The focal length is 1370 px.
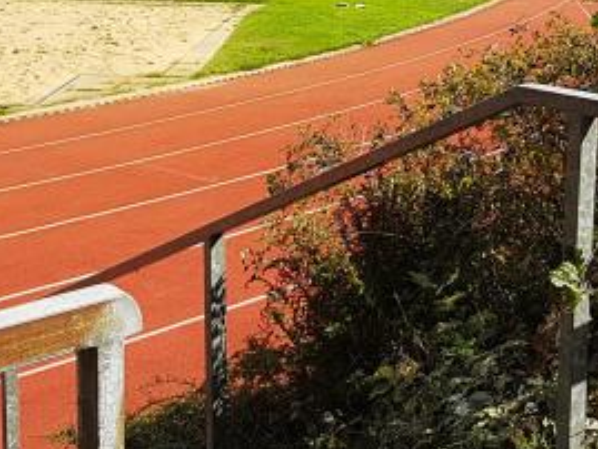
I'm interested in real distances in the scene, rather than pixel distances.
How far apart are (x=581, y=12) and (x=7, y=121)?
1251 cm

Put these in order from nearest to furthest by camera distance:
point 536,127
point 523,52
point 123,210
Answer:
1. point 536,127
2. point 523,52
3. point 123,210

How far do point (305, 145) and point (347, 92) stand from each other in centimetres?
1278

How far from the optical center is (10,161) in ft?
49.1

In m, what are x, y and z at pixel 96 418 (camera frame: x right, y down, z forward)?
(-0.31, 0.30, 2.11)

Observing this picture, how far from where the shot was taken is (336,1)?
2688 centimetres

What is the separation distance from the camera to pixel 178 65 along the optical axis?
66.3 feet

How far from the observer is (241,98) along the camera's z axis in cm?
1806

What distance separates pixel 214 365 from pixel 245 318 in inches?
175

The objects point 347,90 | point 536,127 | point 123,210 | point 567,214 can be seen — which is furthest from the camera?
point 347,90

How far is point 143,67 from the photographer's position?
66.2 feet

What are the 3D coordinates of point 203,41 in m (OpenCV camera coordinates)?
(-1.54, -2.95, 22.32)

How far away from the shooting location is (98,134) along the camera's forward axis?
16146 millimetres

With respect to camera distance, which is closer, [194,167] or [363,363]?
[363,363]

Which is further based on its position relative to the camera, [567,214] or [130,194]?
[130,194]

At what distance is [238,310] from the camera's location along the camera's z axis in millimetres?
9873

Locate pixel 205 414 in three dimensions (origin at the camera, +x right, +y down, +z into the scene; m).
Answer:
(-0.38, 0.78, 5.58)

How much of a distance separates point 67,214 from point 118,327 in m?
11.1

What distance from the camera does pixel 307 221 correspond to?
513cm

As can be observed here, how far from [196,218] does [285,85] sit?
6.40 meters

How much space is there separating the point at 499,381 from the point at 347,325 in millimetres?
892

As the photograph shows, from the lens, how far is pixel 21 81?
19340 millimetres
